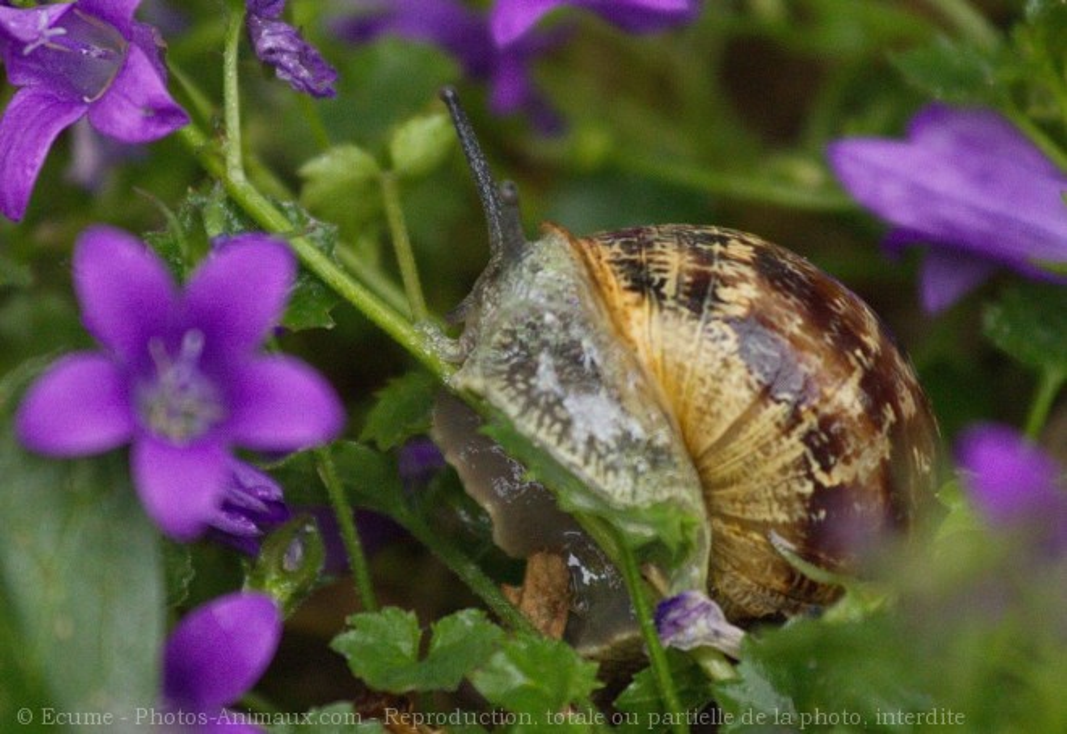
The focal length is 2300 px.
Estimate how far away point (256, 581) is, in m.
0.18
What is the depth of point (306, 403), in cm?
15.0
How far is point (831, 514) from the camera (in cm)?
17.8
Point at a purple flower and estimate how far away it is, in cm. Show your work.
Position in the image: (178, 372)
Edge pixels: (23, 401), (311, 369)
Size in pixels = √((311 − 23)² + (401 − 369)²) = 290 px
Actual size ≈ 1.9 cm
Depth = focal length × actual size / size in pixels = 2300 × 1.9 / 290 = 15.1 cm
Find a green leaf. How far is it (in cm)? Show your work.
Position in the image: (401, 644)
Edge pixels: (333, 649), (497, 645)
Size in pixels = √((497 − 333)² + (649 − 645)²) = 164 px
Actual size ≈ 1.2 cm
Depth = focal length × actual size / size in pixels = 2300 × 1.2 / 164 = 16.8 cm
